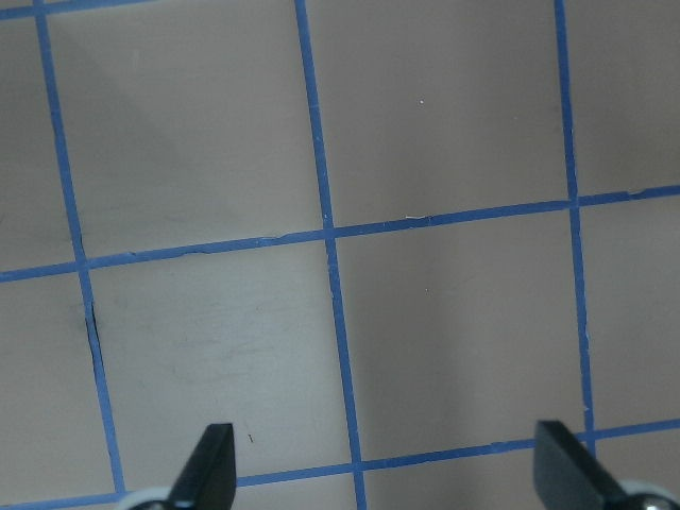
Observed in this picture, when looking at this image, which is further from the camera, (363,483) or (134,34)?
(363,483)

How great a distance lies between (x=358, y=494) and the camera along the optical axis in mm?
504

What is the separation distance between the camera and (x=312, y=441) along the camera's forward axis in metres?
0.498

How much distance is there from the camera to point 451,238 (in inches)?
19.02

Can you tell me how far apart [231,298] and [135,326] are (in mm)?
98

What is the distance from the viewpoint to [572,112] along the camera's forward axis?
18.70 inches

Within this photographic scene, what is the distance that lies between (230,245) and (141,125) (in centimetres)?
14.0

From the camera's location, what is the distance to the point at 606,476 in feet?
0.372

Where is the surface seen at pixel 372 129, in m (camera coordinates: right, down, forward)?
(0.027, -0.120, 0.472)

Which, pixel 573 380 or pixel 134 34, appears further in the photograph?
pixel 573 380

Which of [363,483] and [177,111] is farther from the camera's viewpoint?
[363,483]

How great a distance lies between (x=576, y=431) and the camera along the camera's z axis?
0.503 m

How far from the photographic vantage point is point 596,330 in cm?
49.5

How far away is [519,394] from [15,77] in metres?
0.578

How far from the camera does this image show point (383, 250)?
0.483 m

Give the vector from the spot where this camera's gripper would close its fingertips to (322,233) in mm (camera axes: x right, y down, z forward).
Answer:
(-33, -79, 319)

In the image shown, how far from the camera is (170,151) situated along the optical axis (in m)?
0.470

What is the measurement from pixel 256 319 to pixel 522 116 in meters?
0.326

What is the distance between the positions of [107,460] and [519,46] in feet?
1.887

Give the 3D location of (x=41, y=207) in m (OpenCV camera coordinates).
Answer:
(-0.291, -0.045, 0.471)

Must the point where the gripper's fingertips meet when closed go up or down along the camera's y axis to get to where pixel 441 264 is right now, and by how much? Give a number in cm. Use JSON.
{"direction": "up", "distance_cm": 4.9}

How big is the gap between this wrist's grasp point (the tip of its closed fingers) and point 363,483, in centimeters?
38.6

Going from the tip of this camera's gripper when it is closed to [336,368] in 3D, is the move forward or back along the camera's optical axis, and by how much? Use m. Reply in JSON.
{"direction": "forward", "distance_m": 0.331}

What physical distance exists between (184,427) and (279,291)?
16.9cm

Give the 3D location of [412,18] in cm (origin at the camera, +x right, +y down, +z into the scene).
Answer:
(6.4, -22.3, 46.4)
